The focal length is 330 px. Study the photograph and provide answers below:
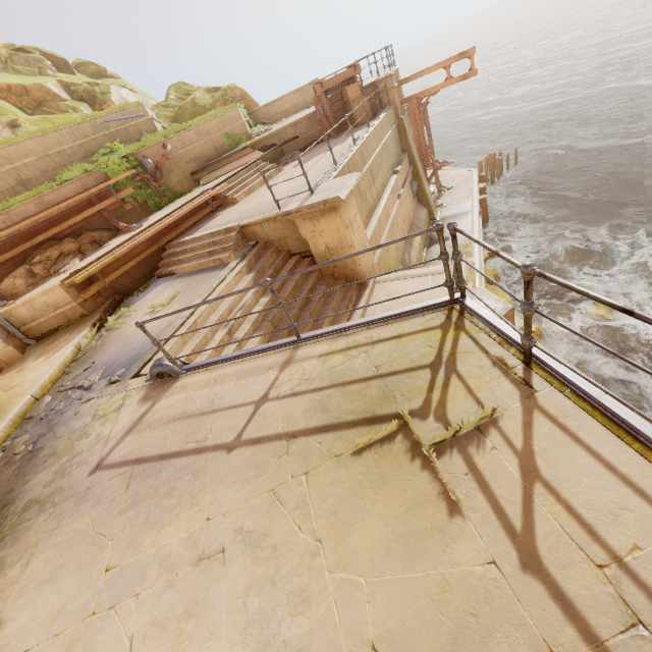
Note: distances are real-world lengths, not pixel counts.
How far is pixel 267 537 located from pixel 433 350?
232 cm

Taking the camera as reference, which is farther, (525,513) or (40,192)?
(40,192)

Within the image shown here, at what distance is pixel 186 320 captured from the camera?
6.71 meters

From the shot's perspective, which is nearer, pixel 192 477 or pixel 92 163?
pixel 192 477

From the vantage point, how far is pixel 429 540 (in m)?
2.20

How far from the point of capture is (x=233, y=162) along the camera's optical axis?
1352 centimetres

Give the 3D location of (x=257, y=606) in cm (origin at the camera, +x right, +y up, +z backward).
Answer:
(-48, -196, -228)

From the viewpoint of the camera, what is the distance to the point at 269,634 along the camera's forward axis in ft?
7.00

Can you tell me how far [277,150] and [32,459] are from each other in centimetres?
1367

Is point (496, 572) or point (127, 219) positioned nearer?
point (496, 572)

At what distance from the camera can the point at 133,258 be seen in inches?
365

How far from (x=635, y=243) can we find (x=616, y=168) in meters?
9.37

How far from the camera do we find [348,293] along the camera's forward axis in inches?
316

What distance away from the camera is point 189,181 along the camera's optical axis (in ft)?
44.0

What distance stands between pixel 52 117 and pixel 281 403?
18963 mm

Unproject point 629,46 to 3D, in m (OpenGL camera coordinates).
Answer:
(36.61, 33.78, -39.38)

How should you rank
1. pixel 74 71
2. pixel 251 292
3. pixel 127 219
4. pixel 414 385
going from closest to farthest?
pixel 414 385 → pixel 251 292 → pixel 127 219 → pixel 74 71

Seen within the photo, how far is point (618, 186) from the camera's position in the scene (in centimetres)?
1803

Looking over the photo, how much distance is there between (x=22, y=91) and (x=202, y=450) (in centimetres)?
2289

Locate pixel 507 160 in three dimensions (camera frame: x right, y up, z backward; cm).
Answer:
(1263, 1150, -2264)

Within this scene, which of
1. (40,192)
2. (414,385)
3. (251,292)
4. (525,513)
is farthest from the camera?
(40,192)

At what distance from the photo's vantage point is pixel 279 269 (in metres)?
8.33

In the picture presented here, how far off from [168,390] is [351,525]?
3.49 meters
